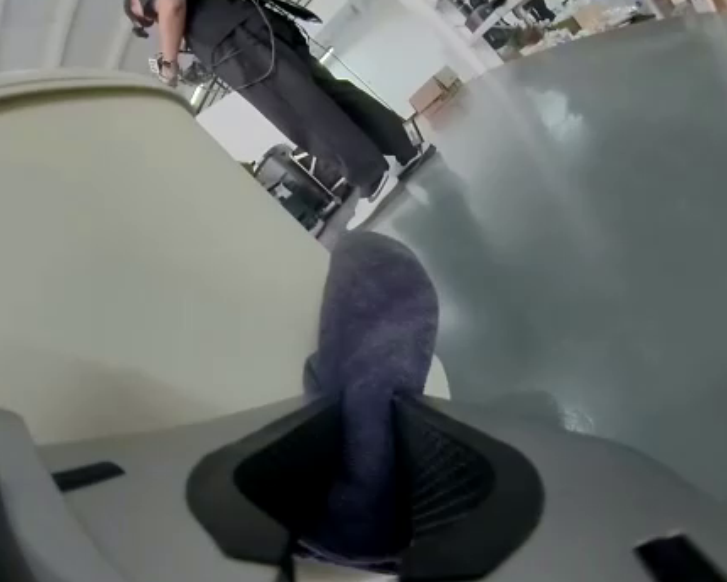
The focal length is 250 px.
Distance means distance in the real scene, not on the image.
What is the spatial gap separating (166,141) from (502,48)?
2.643 metres

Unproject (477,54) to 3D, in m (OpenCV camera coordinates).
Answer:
(0.931, -1.876, 1.449)

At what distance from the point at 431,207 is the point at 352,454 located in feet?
2.021

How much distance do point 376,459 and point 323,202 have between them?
2.860m

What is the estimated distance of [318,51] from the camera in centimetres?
365.6

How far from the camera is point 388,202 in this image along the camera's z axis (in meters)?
1.003

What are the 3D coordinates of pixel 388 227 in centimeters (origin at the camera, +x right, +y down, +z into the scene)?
(7.8, -20.1, 78.6)

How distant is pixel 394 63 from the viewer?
3.777m

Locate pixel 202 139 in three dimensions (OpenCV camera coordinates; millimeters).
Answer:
(-123, -113, 154)

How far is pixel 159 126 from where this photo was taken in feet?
0.394

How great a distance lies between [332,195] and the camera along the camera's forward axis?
260.2 cm

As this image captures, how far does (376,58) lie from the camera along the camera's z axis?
3.756 m

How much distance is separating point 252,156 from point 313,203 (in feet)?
5.035

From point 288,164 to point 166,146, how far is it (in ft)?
9.087

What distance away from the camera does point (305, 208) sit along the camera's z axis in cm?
231.7

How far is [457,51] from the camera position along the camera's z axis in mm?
1531

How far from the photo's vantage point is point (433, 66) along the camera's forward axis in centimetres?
369.7
